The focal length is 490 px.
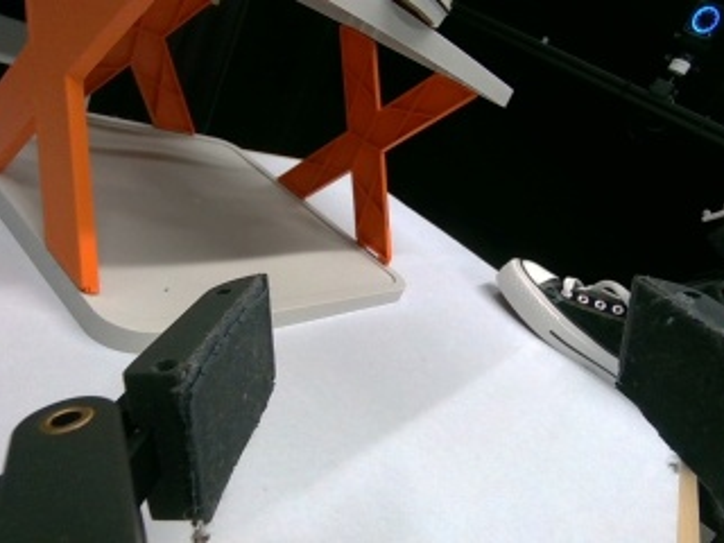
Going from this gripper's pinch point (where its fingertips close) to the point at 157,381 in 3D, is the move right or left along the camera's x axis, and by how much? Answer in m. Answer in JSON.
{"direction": "left", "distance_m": 0.046}

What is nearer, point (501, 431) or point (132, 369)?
point (132, 369)

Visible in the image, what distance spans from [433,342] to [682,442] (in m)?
0.274

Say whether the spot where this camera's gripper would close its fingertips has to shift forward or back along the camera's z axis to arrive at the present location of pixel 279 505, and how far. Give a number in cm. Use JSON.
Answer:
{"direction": "forward", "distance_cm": 7.1}

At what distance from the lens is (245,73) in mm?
1678

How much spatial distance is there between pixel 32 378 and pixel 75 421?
15.1 cm

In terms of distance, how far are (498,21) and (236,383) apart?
4.812 feet

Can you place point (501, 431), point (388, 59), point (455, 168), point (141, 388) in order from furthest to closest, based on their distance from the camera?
1. point (388, 59)
2. point (455, 168)
3. point (501, 431)
4. point (141, 388)

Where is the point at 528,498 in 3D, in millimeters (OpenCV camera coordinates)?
(85, 117, 244)

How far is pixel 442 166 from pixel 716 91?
72.4 cm

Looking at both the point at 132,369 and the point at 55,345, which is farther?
the point at 55,345

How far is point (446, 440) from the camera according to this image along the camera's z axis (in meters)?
0.258

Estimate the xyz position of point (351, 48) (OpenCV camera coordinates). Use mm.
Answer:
(-8, -187, 412)

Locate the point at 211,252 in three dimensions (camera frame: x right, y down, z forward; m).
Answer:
(-0.091, -0.012, 0.307)

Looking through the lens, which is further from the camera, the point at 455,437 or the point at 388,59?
the point at 388,59

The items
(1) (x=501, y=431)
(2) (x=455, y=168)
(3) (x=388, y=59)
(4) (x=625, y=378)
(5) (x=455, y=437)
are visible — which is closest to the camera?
(4) (x=625, y=378)

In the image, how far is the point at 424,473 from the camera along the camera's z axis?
0.229m

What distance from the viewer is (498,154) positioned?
1.392m

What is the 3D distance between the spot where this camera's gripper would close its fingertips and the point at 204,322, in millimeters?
55

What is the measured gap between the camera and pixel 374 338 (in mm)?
320

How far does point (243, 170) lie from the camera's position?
1.518ft

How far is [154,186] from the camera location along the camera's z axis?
0.352 m

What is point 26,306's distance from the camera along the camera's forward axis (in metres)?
0.216

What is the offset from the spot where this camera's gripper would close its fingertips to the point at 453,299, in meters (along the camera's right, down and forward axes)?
(0.065, 0.020, 0.338)

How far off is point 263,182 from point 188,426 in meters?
0.416

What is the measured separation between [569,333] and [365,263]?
209mm

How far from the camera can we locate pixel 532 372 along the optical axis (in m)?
0.386
